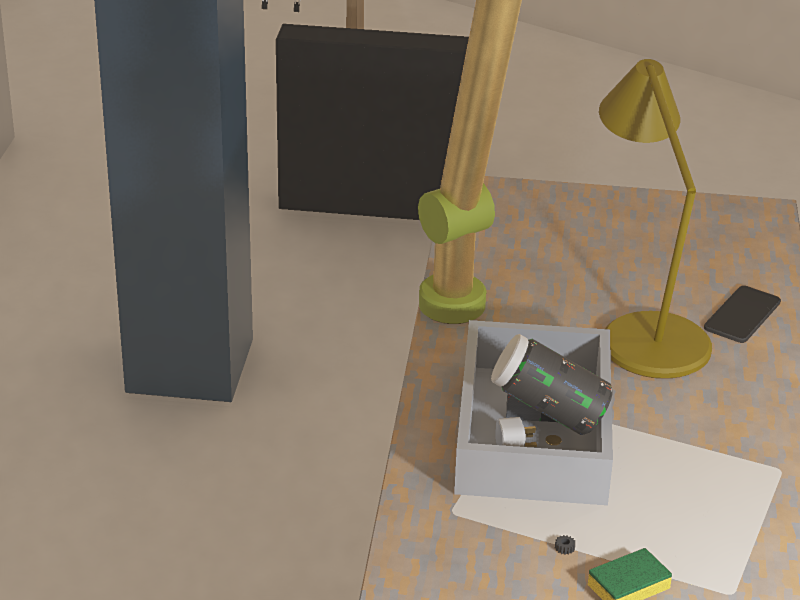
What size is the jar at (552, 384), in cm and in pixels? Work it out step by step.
Real size ≈ 15.4 cm
Edges: (500, 355), (603, 413)
Apparent size = √((603 - 500)² + (413 - 355)²) = 118 px
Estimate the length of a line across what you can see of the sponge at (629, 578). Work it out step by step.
Real size ≈ 9.2 cm
Edges: (595, 592), (663, 565)
Apparent size = √((663 - 595)² + (592 - 565)²) = 73 px
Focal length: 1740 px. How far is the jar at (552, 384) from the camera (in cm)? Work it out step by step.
Depth = focal length × real size / apparent size = 1740 × 15.4 / 118 = 227.1 cm
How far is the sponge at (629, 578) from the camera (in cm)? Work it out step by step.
Depth = focal length × real size / apparent size = 1740 × 9.2 / 73 = 219.3 cm
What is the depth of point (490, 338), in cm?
248.3
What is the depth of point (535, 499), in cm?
226.9
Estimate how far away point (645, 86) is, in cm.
249.6
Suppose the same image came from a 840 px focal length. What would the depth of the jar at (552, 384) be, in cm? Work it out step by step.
Depth = focal length × real size / apparent size = 840 × 15.4 / 118 = 109.6 cm
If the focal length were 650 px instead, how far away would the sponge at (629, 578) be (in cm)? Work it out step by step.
Depth = focal length × real size / apparent size = 650 × 9.2 / 73 = 81.9 cm
